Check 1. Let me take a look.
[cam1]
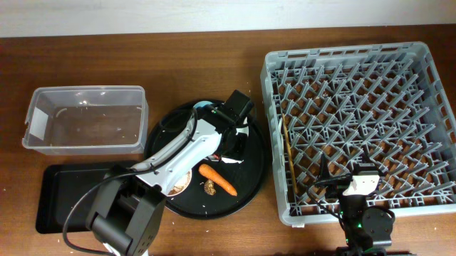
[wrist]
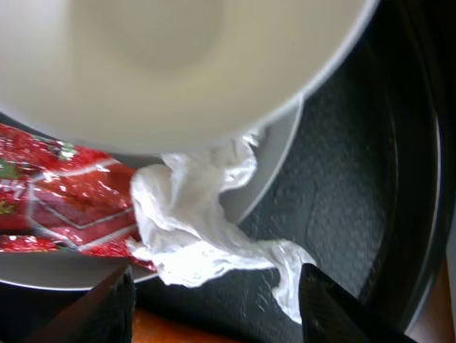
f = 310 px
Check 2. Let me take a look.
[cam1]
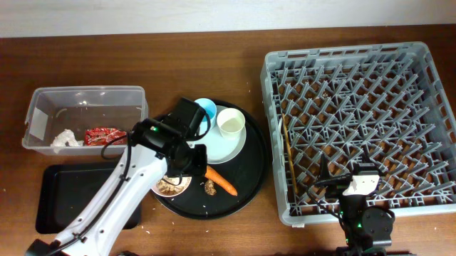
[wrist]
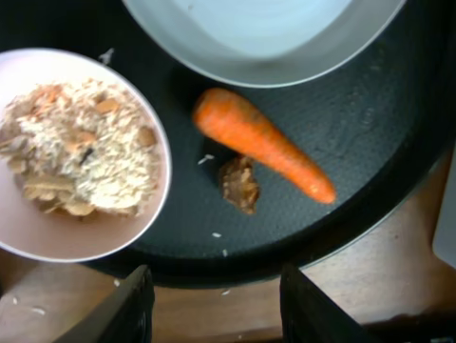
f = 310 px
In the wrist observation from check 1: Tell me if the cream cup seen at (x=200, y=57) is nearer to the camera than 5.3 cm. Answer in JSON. {"result": false}
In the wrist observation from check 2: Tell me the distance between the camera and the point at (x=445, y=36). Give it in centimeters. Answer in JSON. {"result_cm": 22.0}
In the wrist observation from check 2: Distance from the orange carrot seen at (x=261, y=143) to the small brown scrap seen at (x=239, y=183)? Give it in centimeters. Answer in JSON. {"result_cm": 3.5}
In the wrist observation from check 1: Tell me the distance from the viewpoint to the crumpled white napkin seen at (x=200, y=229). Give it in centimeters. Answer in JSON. {"result_cm": 11.4}
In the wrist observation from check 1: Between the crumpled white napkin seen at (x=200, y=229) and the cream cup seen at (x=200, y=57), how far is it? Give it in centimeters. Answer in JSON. {"result_cm": 6.9}
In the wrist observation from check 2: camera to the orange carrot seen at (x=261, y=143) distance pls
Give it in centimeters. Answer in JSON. {"result_cm": 19.8}
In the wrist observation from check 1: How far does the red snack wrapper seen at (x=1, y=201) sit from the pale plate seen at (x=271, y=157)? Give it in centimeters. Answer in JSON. {"result_cm": 11.4}
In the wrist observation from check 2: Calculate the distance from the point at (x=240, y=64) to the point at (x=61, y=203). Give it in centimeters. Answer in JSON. {"result_cm": 14.2}
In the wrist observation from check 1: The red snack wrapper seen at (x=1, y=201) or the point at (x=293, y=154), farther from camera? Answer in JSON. {"result": "point at (x=293, y=154)"}
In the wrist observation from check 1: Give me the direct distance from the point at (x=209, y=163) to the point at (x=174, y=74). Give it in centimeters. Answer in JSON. {"result_cm": 4.0}
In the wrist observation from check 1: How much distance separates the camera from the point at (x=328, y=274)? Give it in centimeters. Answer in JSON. {"result_cm": 17.4}
